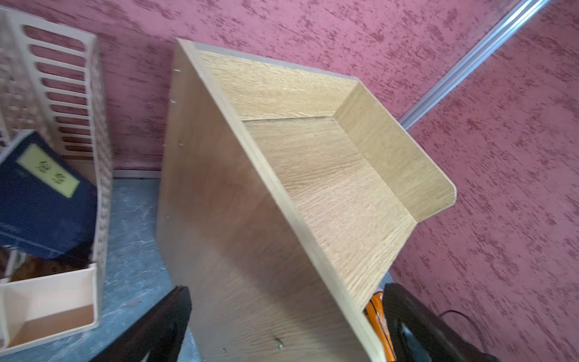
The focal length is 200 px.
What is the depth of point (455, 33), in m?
0.504
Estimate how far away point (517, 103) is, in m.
0.525
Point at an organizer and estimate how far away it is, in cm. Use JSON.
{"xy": [51, 73], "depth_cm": 30.6}
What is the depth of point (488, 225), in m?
0.569
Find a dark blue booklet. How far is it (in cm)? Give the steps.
Position in the image: (47, 195)
Edges: (48, 146), (48, 258)
Span in pixels = 258 - 146 = 112 px
Real span ≈ 15.3 cm
Distance = focal length · real span / span in pixels = 200 · 15.3 / 112 = 27.3 cm
